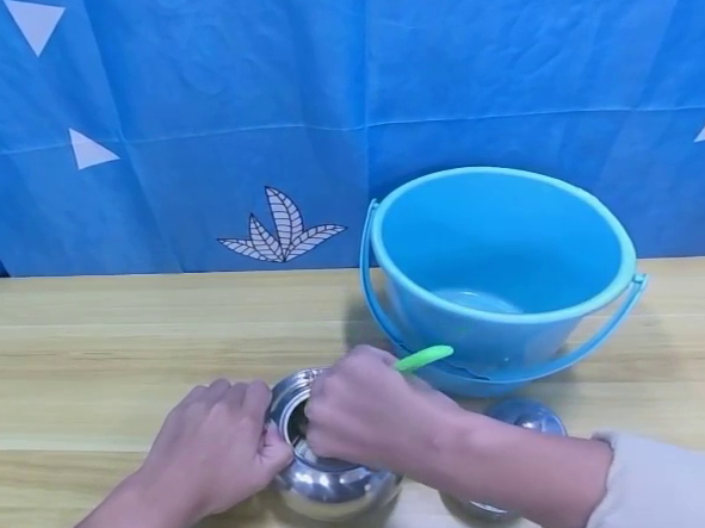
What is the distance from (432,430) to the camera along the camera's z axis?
32.8 cm

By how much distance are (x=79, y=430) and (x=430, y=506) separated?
0.349m

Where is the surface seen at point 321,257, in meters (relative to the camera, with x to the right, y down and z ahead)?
(-0.039, -0.008, 0.700)

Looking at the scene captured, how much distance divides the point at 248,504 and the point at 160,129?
0.402m

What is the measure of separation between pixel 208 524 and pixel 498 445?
29.4 centimetres

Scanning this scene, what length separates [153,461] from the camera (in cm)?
41.3

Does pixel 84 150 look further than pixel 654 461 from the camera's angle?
Yes

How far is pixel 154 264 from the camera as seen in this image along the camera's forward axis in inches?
27.20

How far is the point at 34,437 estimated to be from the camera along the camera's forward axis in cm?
53.2

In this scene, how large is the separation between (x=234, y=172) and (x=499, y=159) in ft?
0.898

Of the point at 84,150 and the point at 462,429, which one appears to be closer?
the point at 462,429

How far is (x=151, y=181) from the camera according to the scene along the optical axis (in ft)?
1.956

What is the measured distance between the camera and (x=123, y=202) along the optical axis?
61.7 cm

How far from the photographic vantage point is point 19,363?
1.933ft

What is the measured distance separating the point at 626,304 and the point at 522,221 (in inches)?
6.02

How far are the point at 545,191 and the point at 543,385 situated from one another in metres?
0.212

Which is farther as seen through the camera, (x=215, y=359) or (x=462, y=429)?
(x=215, y=359)

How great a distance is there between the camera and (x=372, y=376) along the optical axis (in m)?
0.352

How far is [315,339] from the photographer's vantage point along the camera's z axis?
629 mm

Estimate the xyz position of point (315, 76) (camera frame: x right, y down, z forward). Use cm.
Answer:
(-3.5, -19.1, 51.6)

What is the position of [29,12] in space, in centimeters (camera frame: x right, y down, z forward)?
(-27.6, -24.0, 44.8)
